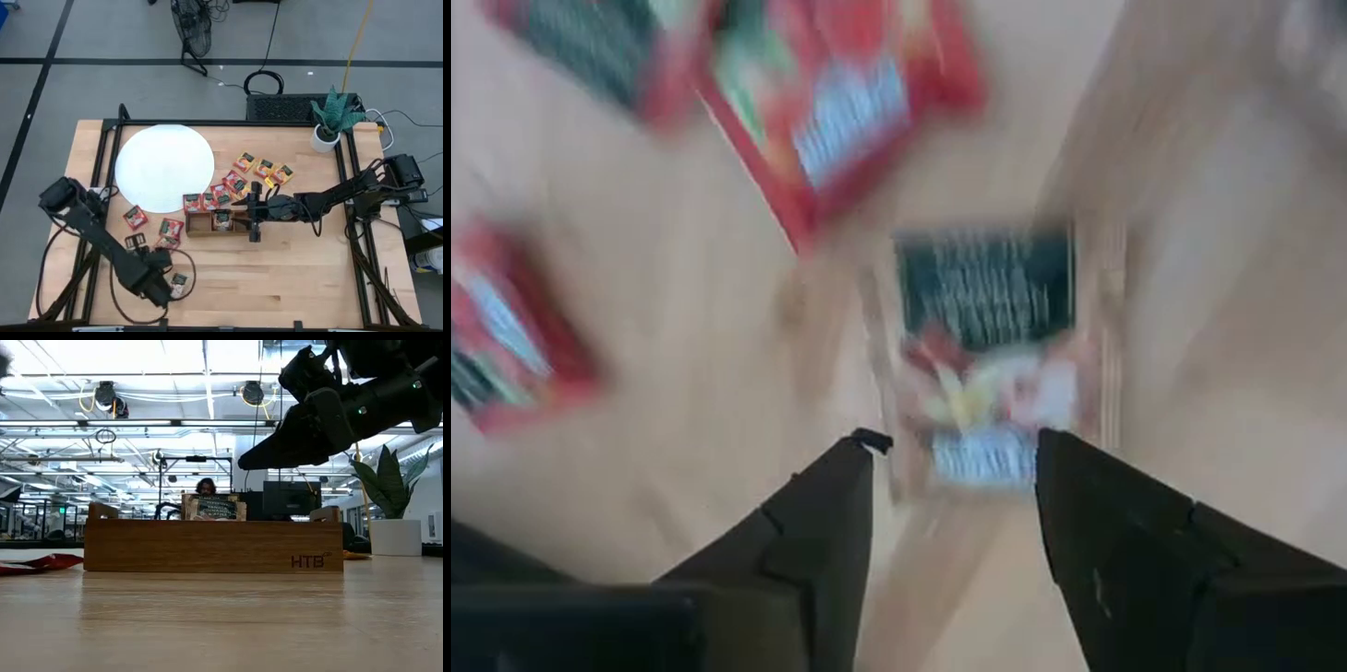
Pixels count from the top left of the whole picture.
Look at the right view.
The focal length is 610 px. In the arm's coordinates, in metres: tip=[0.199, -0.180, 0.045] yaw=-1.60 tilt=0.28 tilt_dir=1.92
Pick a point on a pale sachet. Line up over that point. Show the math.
Pale sachet: pixel (986, 374)
Spot straight below the gripper: (986, 331)
Gap right in the image ≈ 0.000 m
Gap up in the image ≈ -0.013 m
Image right, in the arm's axes = (cos(yaw), sin(yaw)) = (cos(-1.60), sin(-1.60)) = (-0.029, -1.000)
Image up, in the arm's axes = (-sin(yaw), cos(yaw)) = (1.000, -0.029)
Move = gap right × image right + gap up × image up = 0.000 × (-0.029, -1.000) + (-0.013) × (1.000, -0.029) = (-0.013, 0.000) m
Target = tip + move = (0.199, -0.180) + (-0.013, 0.000) = (0.186, -0.180) m
Distance to move = √((-0.013)² + 0.000²) = 0.013 m
Already lined up (within 0.02 m)? 0.013 < 0.02, so yes
